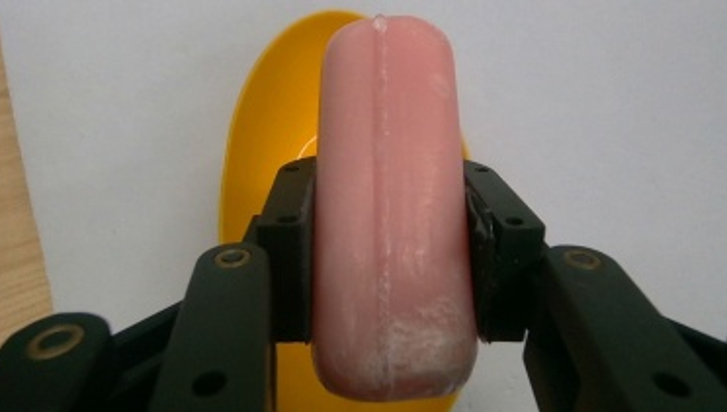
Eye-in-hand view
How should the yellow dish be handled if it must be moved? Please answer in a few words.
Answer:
Grip the rim gently
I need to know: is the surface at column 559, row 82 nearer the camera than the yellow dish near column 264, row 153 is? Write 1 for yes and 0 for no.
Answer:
0
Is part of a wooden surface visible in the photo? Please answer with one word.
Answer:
Yes
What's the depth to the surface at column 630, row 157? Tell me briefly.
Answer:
I'd say 19.1 cm.
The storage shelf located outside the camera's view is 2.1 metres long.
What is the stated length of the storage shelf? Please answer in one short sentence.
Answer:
The storage shelf is 2.1 metres long.
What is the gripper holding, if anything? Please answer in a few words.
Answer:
A pink bar of soap
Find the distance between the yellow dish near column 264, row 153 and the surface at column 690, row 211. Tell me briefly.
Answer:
The distance is about 18.4 cm.
